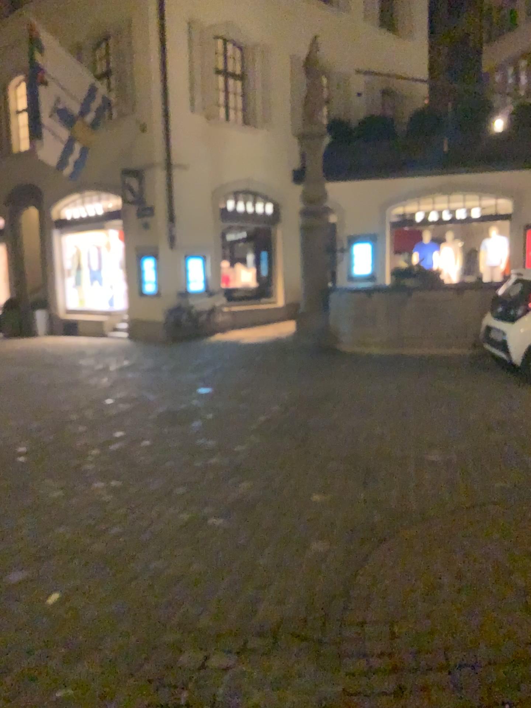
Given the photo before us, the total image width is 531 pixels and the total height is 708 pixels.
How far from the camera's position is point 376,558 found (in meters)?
3.12

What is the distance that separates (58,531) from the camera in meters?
3.54

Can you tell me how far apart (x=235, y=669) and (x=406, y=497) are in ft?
6.30

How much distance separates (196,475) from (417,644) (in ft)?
7.46

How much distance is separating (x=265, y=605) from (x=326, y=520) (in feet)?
3.16

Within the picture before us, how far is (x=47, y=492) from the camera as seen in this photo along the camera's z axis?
13.6ft

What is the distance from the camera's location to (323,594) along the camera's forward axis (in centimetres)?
281

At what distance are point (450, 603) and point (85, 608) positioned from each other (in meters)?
1.66

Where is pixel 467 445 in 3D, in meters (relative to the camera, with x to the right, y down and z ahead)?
(1.67, 0.81, 4.92)

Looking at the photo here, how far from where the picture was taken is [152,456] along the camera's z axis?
4824mm

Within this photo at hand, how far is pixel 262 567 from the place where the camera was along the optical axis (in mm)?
3070

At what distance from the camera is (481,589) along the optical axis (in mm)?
2777

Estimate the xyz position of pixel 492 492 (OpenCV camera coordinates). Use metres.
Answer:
(1.50, 0.96, 3.93)

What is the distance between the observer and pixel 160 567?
10.1 feet

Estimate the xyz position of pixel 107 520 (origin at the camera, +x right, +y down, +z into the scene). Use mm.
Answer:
(-958, 1064, 3662)

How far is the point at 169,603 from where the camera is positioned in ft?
9.07
